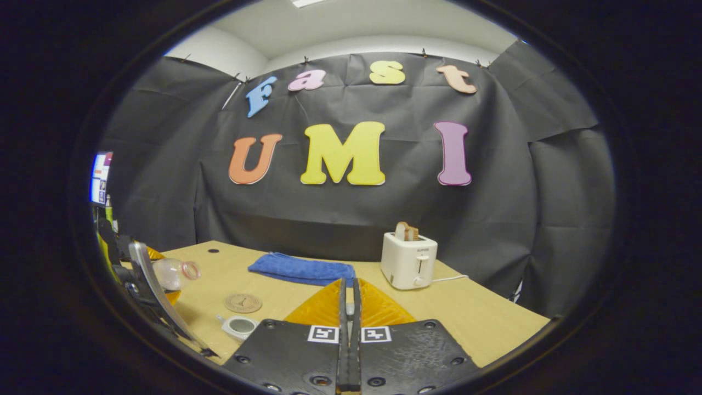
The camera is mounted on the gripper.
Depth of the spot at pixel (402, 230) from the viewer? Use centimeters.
53.7 centimeters.
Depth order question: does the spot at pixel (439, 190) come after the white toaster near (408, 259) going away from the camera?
yep
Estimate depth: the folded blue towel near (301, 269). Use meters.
Close to 0.523 meters.
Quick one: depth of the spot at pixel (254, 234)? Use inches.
28.4 inches, roughly.
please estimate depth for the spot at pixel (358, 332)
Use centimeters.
Depth: 6.3 centimeters.
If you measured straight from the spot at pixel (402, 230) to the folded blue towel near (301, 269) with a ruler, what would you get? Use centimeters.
About 35.7 centimeters, straight-line.
